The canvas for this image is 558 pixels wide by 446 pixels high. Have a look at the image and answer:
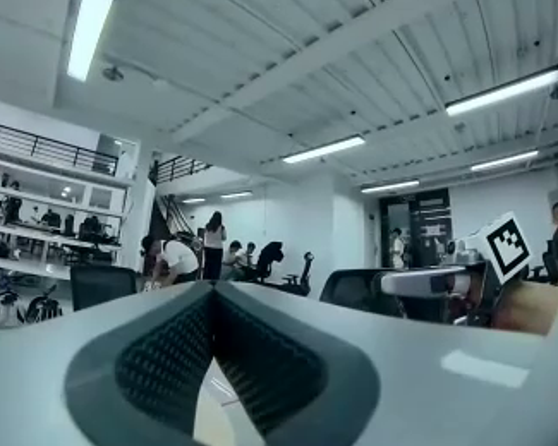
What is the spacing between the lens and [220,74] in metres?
2.31

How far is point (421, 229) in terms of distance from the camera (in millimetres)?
5899

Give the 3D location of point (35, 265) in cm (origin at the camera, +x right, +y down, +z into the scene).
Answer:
(-275.0, 68.8, 226.4)

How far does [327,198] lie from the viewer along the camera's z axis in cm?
521.0

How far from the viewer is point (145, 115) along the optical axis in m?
3.13

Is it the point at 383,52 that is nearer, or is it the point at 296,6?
the point at 296,6

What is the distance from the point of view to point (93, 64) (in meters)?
1.89

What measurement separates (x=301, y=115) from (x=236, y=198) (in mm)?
3146

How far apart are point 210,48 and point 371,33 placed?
4.530 feet

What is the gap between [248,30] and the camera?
1.71m

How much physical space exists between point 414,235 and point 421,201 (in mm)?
772

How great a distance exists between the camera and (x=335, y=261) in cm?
512.6

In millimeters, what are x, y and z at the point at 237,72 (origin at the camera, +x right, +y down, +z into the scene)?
(-363, -1499, 2292)

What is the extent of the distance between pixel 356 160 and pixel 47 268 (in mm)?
5240

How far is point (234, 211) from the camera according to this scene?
5.98 meters

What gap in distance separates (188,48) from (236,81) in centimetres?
68.7

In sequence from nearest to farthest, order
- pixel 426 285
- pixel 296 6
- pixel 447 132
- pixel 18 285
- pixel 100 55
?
1. pixel 426 285
2. pixel 296 6
3. pixel 100 55
4. pixel 18 285
5. pixel 447 132

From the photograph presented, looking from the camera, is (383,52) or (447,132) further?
(447,132)

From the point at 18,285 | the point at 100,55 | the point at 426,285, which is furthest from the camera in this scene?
the point at 18,285

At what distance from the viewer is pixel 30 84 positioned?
2.00 m

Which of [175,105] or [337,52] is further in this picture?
[175,105]

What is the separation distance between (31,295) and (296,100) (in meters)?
3.79

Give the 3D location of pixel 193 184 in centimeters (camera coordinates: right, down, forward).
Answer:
(-180.8, -78.5, 528.0)
